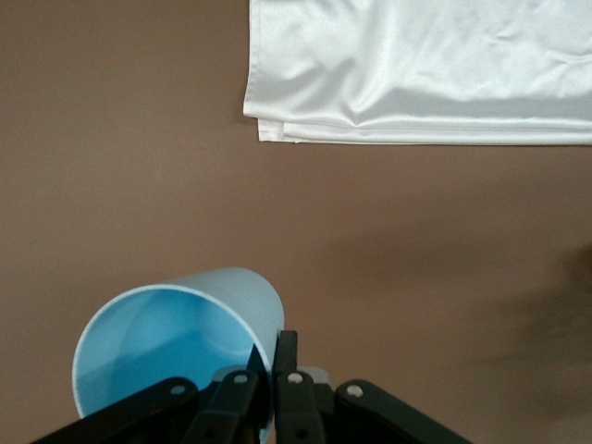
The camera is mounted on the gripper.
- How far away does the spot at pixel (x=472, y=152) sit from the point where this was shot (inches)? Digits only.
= 18.0
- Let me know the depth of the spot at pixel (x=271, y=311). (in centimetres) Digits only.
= 15.4
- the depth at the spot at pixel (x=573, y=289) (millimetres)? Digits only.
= 485
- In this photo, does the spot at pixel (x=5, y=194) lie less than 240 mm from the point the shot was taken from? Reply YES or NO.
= NO
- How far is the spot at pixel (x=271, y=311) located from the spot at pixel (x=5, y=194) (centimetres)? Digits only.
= 49.7
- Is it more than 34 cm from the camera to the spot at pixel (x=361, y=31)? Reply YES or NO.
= YES
